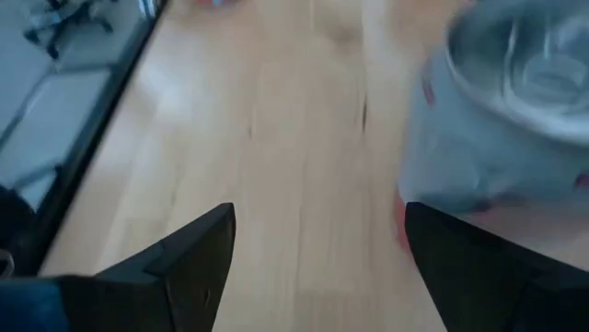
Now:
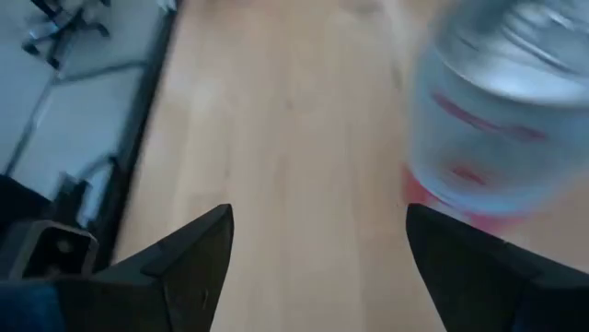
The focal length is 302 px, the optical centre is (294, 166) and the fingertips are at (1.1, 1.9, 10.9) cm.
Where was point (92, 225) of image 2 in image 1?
[16, 244]
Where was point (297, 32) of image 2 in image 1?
[271, 55]
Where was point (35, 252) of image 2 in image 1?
out of view
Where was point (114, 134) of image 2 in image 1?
[68, 141]
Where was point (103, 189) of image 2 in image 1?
[38, 203]
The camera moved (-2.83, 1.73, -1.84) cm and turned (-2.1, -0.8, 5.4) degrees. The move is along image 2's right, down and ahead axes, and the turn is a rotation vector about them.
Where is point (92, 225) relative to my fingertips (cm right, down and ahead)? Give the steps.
In image 1: (16, 244)
Lens distortion: small
Without the rotation = (16, 244) rotated by (2.1, 0.8, -5.4) degrees = (34, 256)
Disparity in x = 34 - 92 = -58 px
Pixels from centre = 34 - 294 = -260 px
Depth = (focal length × move right - pixels from centre × move ahead) / disparity = (302 × (-2.83) - (-260) × (-1.84)) / (-58) = (-854.66 - 478.4) / (-58) = -1333.06 / (-58) = 23.0 cm
Right of the camera ≈ -15.6 cm
Down from the camera ≈ 4.5 cm
From the fingertips = (right, down, depth) - fingertips = (-15.6, 4.5, 23.0) - (1.1, 1.9, 10.9) = (-16.7, 2.6, 12.1) cm
Between the fingers? no
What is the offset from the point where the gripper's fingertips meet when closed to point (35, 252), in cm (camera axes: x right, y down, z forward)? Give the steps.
In image 1: out of view, so can't triangulate
Depth by eye ≈ 18.2 cm
Right of the camera ≈ -15.8 cm
Down from the camera ≈ 5.2 cm
From the fingertips = (right, down, depth) - fingertips = (-15.8, 5.2, 18.2) - (1.1, 1.9, 10.9) = (-16.9, 3.3, 7.3) cm
Between the fingers? no
